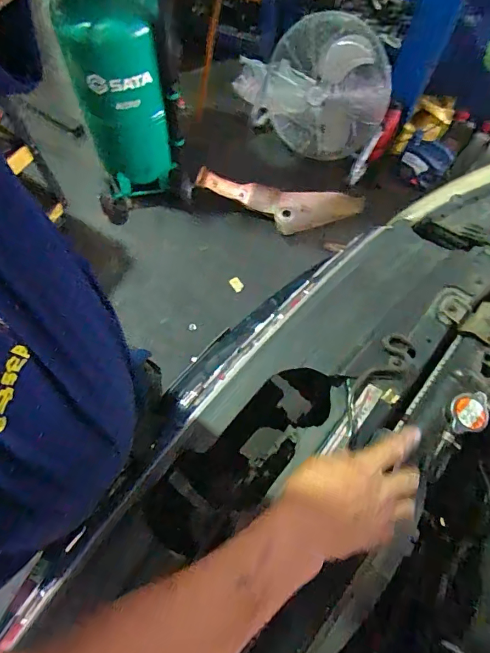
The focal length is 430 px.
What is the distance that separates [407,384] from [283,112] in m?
1.803

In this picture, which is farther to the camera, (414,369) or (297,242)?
(297,242)

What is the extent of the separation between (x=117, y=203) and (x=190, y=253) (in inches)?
15.12

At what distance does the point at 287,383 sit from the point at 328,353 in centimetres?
7.4

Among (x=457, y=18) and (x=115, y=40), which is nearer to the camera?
(x=115, y=40)

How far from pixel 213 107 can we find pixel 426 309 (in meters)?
2.085

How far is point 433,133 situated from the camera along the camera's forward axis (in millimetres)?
1847

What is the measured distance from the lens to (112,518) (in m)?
0.520

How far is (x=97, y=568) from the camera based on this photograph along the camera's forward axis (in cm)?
48.0

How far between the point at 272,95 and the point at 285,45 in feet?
0.774

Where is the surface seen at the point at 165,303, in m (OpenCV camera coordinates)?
(-0.329, -0.098, 1.765)

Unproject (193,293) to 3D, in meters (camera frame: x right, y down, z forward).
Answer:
(-0.219, -0.141, 1.797)

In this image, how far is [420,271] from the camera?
672mm

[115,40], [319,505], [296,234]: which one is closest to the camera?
[319,505]

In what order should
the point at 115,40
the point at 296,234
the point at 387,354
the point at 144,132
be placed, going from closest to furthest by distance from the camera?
the point at 387,354 → the point at 115,40 → the point at 144,132 → the point at 296,234

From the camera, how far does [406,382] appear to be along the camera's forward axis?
578 mm

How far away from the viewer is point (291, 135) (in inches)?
81.28

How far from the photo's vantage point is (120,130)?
1.684m

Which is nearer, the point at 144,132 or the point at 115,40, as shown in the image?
the point at 115,40

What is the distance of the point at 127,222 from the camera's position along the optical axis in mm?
1858

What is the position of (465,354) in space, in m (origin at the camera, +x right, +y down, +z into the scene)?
(0.300, 0.038, 0.601)

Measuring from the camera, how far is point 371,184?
1986mm

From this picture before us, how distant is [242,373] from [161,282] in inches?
49.63
